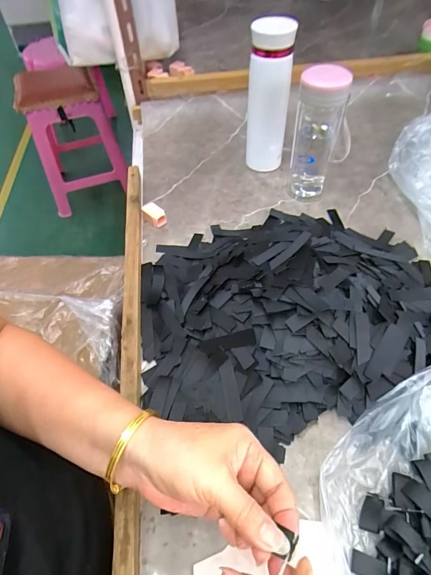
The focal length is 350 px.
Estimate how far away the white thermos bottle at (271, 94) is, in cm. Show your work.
Edge pixels: (275, 15), (267, 172)
Actual span ≈ 25.9 cm
Apparent span = √((275 − 267)² + (172 − 15)²) = 157 px
Depth = focal length × actual span / apparent span = 350 × 25.9 / 157 = 57.7 cm
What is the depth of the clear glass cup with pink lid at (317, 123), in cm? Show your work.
Edge pixels: (330, 63), (301, 201)
Actual span ≈ 21.4 cm
Apparent span = √((330 − 301)² + (201 − 63)²) = 141 px
Depth = focal length × actual span / apparent span = 350 × 21.4 / 141 = 53.1 cm
